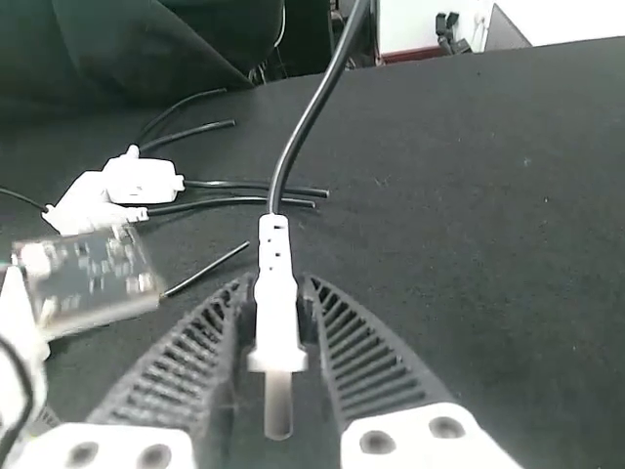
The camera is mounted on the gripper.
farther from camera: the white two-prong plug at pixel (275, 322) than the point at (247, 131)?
no
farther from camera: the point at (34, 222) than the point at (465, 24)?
no
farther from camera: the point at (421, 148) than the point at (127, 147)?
no
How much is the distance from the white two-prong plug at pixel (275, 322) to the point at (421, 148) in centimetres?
Around 23.7 centimetres, point to point.
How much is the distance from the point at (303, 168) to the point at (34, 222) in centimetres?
Roughly 21.0 centimetres.
